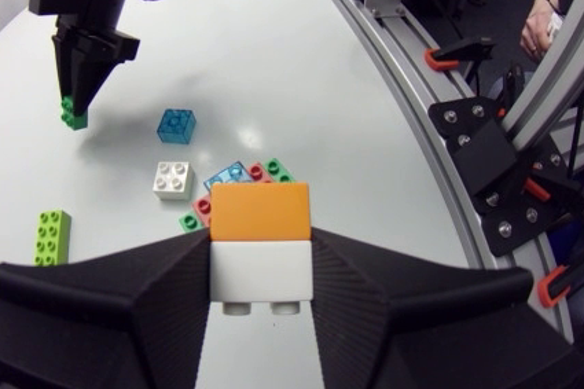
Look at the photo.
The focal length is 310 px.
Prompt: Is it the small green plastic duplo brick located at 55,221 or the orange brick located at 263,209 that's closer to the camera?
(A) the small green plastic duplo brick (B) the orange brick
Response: (B) the orange brick

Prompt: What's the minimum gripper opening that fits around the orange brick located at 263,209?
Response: 0.018 m.

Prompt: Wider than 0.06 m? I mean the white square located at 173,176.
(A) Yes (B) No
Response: (B) No

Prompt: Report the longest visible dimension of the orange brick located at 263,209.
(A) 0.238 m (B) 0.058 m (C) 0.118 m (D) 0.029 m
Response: (D) 0.029 m

